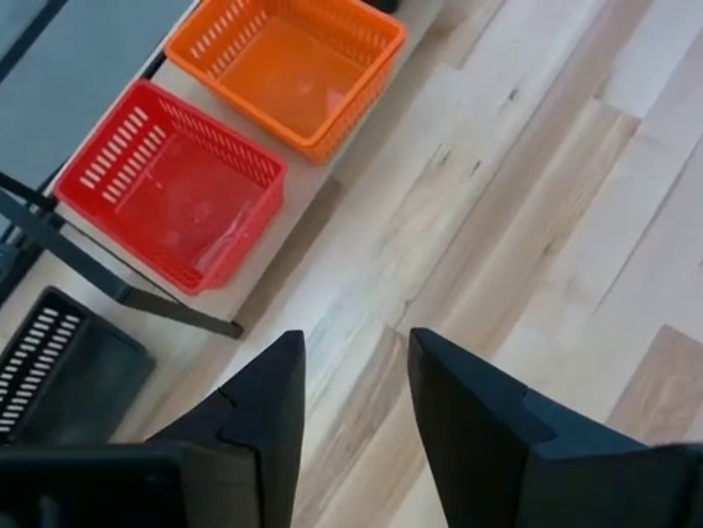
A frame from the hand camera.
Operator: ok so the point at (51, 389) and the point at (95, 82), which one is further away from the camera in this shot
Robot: The point at (95, 82).
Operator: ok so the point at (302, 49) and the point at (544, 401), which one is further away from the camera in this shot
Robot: The point at (302, 49).
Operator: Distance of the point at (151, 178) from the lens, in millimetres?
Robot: 400 millimeters.
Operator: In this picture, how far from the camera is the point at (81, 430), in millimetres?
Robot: 394 millimeters.
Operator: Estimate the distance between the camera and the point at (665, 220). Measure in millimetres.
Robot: 396 millimeters.
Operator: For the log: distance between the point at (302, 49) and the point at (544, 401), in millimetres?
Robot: 401 millimeters.
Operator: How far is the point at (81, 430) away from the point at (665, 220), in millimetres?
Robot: 518 millimeters.
